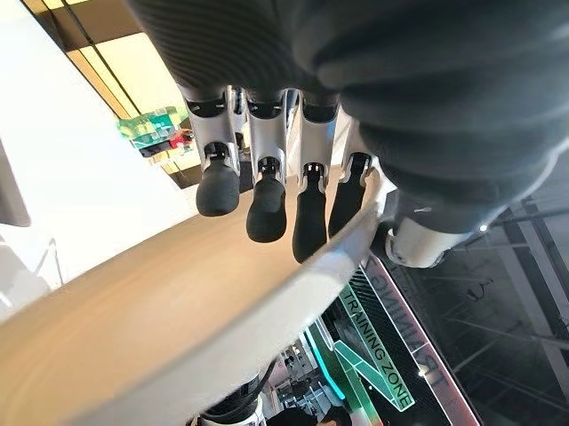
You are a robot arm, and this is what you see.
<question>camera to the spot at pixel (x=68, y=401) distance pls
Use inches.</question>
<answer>4.9 inches.</answer>
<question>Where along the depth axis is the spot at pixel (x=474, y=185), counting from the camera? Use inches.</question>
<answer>2.7 inches.</answer>
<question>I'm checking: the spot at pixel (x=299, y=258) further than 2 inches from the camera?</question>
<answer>Yes.</answer>
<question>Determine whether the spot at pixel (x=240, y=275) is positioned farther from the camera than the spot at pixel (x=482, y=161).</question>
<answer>Yes.</answer>
